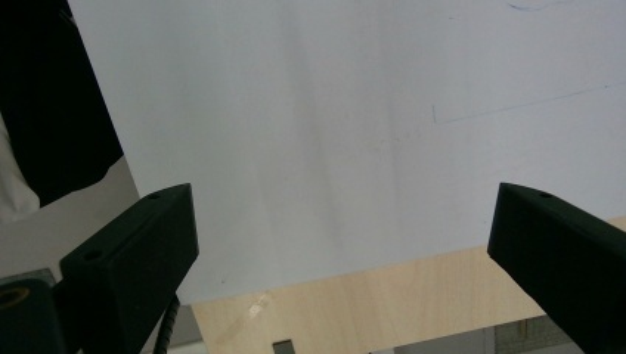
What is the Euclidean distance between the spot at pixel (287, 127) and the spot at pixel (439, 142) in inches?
5.3 in

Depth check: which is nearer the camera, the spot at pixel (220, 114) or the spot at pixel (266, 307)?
the spot at pixel (220, 114)

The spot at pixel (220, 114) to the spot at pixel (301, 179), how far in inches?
3.5 in

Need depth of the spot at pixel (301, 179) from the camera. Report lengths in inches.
11.2 in

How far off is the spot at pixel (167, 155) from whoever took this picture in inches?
10.7 in

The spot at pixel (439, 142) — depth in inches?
11.2 in

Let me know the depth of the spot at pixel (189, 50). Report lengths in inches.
9.8 in

